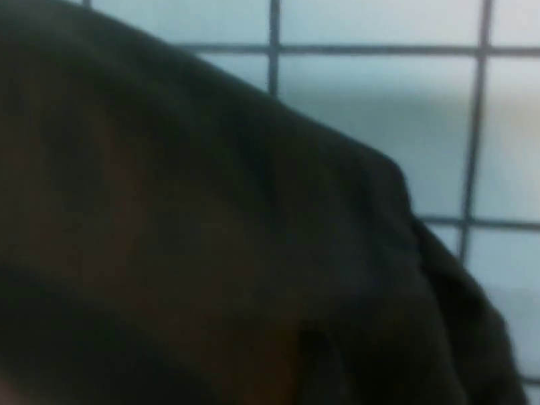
Q: Length of the straight line joining the spot at pixel x=528, y=31 and the spot at pixel x=257, y=8?
A. 10.9 centimeters B. 23.2 centimeters C. 5.1 centimeters
A: C
Q: Length of the straight line joining the spot at pixel x=363, y=41 and the spot at pixel x=522, y=282?
A. 5.9 centimeters B. 3.7 centimeters
A: A
Q: Length of the straight line joining the spot at pixel x=502, y=69 and the spot at pixel x=492, y=199?
A. 4.2 centimeters B. 2.5 centimeters
A: B
Q: How much distance separates the camera from the spot at pixel x=257, y=8?
A. 17.9 centimeters B. 12.3 centimeters
A: B
Q: depth of the spot at pixel x=495, y=227
A. 12.7 centimeters B. 18.9 centimeters C. 28.1 centimeters
A: A
Q: What depth would a depth sensor at the camera report for the spot at pixel x=502, y=69?
A. 17.4 centimeters B. 12.0 centimeters
A: B
